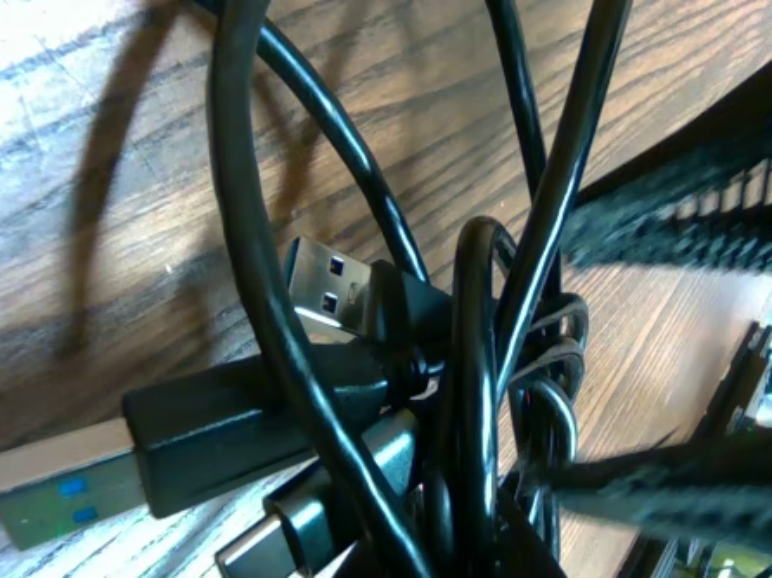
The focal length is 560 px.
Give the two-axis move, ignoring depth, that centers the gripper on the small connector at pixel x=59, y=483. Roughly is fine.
Pointing the fingers straight at the small connector at pixel x=59, y=483 calls for a shift of 4 cm left and 3 cm up.
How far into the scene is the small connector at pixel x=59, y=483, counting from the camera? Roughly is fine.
The distance between the lens and the small connector at pixel x=59, y=483 is 6 cm.
